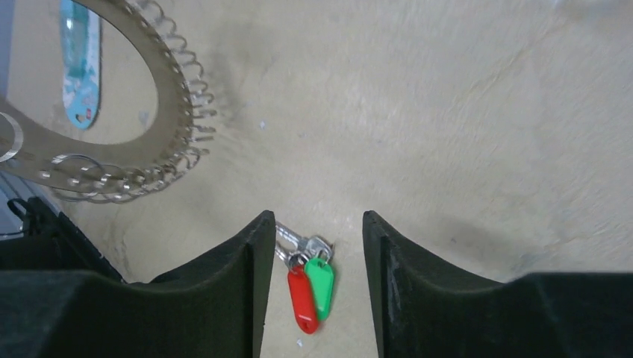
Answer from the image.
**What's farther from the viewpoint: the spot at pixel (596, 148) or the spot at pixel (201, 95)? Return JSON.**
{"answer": "spot at pixel (201, 95)"}

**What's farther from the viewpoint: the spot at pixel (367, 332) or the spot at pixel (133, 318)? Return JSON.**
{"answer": "spot at pixel (367, 332)"}

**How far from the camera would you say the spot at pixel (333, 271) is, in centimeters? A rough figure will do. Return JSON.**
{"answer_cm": 22}

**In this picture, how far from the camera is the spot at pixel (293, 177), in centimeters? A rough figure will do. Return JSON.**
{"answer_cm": 23}

